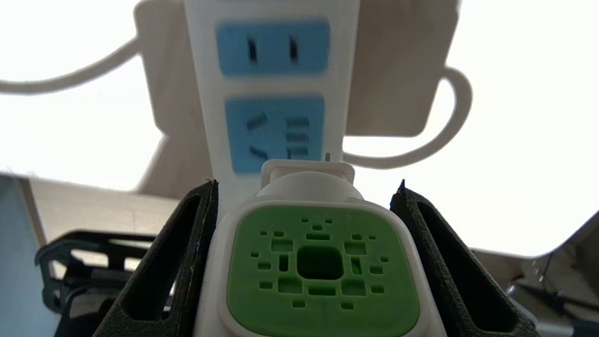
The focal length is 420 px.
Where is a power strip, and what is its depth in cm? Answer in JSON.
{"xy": [272, 22], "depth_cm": 12.1}
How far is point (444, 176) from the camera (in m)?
0.201
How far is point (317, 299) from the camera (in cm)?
7.3
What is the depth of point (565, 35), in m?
0.154
